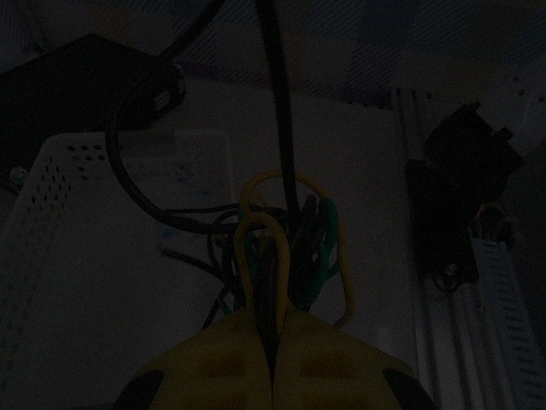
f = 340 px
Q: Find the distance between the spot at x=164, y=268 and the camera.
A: approximately 37.7 centimetres
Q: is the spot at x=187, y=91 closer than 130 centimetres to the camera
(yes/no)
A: yes
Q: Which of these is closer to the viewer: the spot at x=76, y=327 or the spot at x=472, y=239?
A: the spot at x=76, y=327
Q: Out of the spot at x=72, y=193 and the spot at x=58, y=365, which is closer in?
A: the spot at x=58, y=365
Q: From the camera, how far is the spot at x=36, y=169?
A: approximately 34.9 centimetres
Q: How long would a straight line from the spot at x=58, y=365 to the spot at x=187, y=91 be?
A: approximately 46.4 centimetres
